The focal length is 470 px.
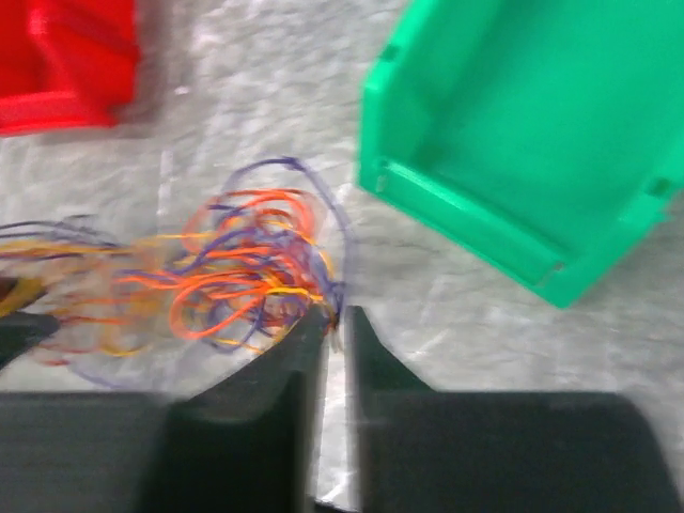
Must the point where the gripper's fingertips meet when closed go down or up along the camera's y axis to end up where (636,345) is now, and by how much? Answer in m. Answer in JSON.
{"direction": "down", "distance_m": 0.026}

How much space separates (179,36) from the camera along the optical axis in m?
0.321

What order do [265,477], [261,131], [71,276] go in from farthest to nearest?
[71,276]
[261,131]
[265,477]

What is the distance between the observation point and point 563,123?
23.4 cm

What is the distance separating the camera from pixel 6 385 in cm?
38.9

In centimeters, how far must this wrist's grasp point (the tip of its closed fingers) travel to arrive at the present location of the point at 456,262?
12.7

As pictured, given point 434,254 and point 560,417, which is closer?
point 560,417

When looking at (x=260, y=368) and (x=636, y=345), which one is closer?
(x=260, y=368)

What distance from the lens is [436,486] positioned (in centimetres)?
3.0

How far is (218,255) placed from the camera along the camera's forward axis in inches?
12.20

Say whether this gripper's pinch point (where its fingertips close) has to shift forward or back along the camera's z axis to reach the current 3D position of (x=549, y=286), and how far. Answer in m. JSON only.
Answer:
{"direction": "forward", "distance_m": 0.054}

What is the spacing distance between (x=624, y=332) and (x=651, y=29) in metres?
0.149

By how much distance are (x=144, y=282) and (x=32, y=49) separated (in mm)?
209

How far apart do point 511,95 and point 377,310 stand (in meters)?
0.139

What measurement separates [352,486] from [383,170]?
7.48 inches

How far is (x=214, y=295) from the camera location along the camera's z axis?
312mm

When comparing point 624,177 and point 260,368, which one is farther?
point 624,177

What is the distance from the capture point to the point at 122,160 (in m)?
0.341

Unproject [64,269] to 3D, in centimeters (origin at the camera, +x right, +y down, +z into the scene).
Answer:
(-21.3, 1.0, 36.0)

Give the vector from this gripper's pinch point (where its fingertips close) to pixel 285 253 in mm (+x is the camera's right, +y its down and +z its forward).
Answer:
(-32, -20, 141)

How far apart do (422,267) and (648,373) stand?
12.4cm

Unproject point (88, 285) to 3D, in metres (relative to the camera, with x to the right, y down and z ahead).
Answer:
(-0.191, 0.022, 0.352)

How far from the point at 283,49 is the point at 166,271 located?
6.66 inches

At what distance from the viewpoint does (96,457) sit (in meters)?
0.031

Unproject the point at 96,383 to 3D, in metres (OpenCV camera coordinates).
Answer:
(-0.185, 0.096, 0.353)

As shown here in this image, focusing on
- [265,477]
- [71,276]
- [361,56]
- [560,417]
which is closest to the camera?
[560,417]

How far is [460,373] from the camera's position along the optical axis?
25.7cm
